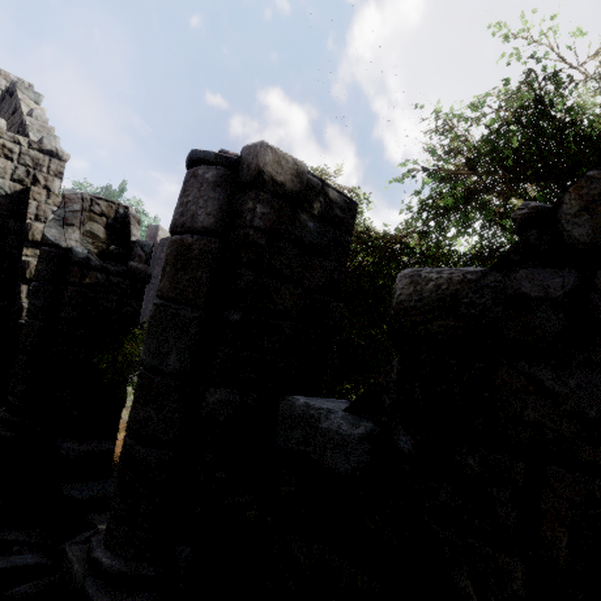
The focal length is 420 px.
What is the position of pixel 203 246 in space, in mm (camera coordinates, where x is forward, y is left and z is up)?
(3606, 828, 450)

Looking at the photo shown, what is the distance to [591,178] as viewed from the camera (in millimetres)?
2063

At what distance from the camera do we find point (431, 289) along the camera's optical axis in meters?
2.47

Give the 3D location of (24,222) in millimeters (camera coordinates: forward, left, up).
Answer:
(10721, 6952, 1923)

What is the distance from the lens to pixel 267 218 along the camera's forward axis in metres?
3.60

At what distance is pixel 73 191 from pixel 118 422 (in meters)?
4.27

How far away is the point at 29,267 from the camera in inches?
390

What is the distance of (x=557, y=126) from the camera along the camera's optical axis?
349 cm

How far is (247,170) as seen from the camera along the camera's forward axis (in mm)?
3611

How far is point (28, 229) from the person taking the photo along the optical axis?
406 inches

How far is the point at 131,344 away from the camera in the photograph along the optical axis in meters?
6.78

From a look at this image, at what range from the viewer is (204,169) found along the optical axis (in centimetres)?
372

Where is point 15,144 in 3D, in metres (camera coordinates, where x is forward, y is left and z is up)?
(10.97, 7.21, 3.90)
